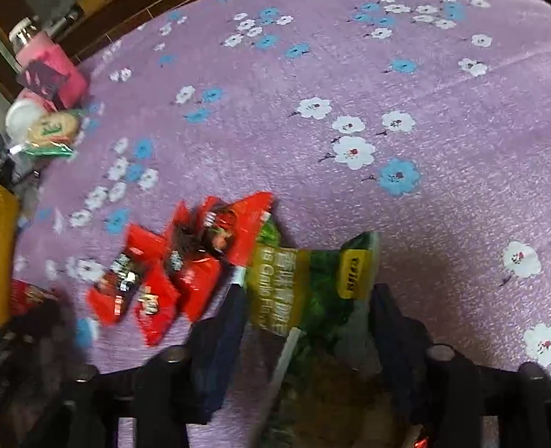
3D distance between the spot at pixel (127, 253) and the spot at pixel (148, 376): 13.6 cm.
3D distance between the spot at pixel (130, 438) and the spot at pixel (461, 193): 21.9 cm.
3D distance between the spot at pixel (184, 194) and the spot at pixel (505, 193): 19.3 cm.
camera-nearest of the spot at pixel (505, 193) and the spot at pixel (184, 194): The spot at pixel (505, 193).
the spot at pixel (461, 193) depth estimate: 13.7 cm.
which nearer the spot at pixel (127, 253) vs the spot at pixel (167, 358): The spot at pixel (167, 358).
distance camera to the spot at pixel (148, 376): 7.1 cm.
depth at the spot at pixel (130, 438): 13.4 cm.
